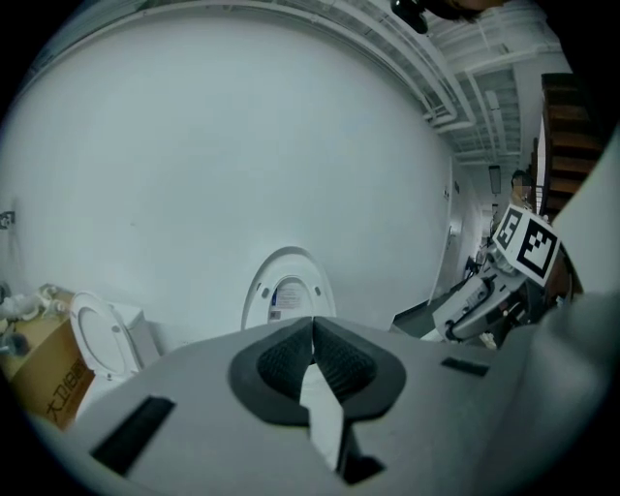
Ranking the raised lid at x=288, y=296 and pixel x=346, y=268 by distance from the camera, which comes out farther?
Pixel x=346, y=268
From where the camera is, is pixel x=420, y=292 the more distant one compared to pixel x=374, y=128?
Yes
What depth would a depth sensor at the camera report for pixel x=286, y=295? I need it in cm.
61 cm
Give me the range from the camera to pixel x=429, y=232. I need it in cm.
122 cm
Is the distance from the camera to pixel x=325, y=140 greater than the distance to pixel x=436, y=191?
No
What distance is there between pixel x=420, y=292 and the raised lid at x=288, y=296? I need it in cm.
153 cm
